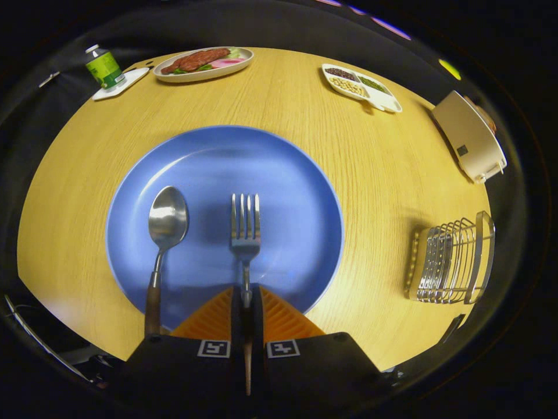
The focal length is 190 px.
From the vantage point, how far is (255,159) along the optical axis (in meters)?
0.189

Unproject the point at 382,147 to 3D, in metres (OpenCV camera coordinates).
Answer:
(0.150, -0.100, 0.230)

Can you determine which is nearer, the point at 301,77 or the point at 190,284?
the point at 190,284

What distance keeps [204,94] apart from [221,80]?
0.198ft

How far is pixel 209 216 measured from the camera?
170 mm

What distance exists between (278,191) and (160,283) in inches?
5.78

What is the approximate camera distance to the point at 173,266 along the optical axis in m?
0.150

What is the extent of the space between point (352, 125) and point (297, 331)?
278mm

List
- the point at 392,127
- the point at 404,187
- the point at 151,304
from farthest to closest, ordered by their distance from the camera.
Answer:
the point at 392,127 > the point at 404,187 > the point at 151,304

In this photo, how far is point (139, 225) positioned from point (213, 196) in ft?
0.277

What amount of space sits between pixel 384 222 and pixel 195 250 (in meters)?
0.202

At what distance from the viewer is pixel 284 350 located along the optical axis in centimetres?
5.9

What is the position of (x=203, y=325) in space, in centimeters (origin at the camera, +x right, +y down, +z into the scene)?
(-3.8, 7.2, 7.9)

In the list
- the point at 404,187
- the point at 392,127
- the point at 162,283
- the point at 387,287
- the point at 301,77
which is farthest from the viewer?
the point at 301,77

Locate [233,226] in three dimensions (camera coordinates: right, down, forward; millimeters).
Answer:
(-39, 17, 159)

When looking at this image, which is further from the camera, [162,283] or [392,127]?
[392,127]

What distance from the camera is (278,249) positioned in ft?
0.544

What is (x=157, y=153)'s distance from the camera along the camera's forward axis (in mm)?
158

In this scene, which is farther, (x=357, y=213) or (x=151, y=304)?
(x=357, y=213)

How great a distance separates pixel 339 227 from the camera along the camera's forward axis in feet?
0.511

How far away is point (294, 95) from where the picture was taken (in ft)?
0.815

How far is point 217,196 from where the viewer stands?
0.577 feet

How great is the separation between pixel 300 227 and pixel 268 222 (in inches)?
1.15
